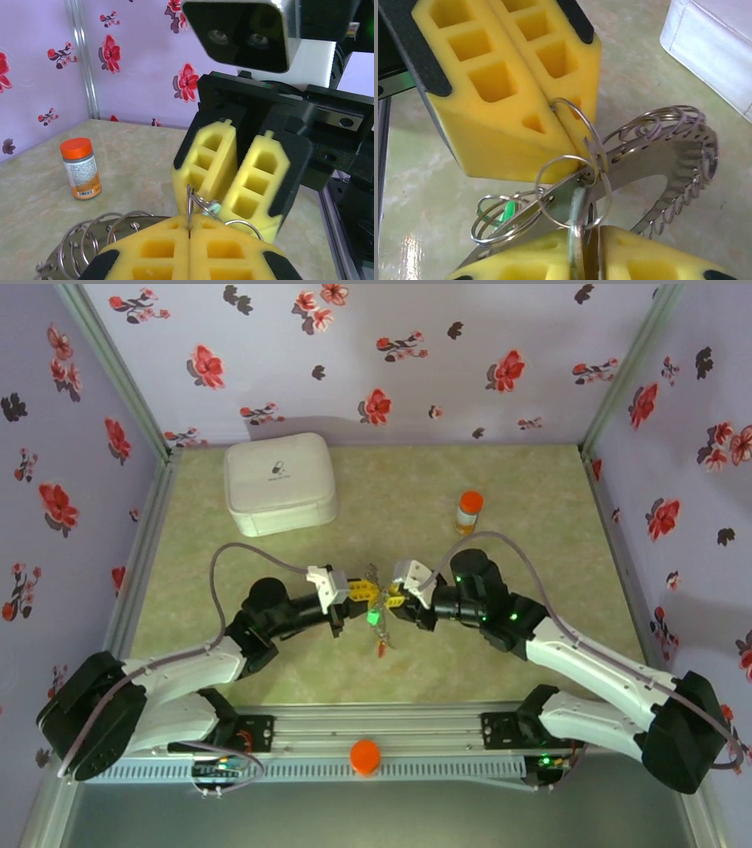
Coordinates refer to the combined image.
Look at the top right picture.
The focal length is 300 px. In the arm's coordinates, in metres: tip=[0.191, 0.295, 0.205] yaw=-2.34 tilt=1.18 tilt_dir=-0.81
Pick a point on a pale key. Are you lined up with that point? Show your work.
Pale key: at (578, 228)
Going straight down, the gripper lands at: (587, 241)
Gap right in the image ≈ -0.004 m
Gap up in the image ≈ -0.004 m
Image right, in the arm's axes = (cos(yaw), sin(yaw)) = (cos(-2.34), sin(-2.34)) = (-0.696, -0.718)
Image up, in the arm's axes = (-sin(yaw), cos(yaw)) = (0.718, -0.696)
Move = gap right * image right + gap up * image up = -0.004 * (-0.696, -0.718) + (-0.004) * (0.718, -0.696) = (0.000, 0.006) m
New position = tip + move = (0.191, 0.295) + (0.000, 0.006) = (0.191, 0.301) m
Length of the move = sqrt(0.000^2 + 0.006^2) = 0.006 m
Lined up (within 0.02 m)? 0.006 < 0.02, so yes
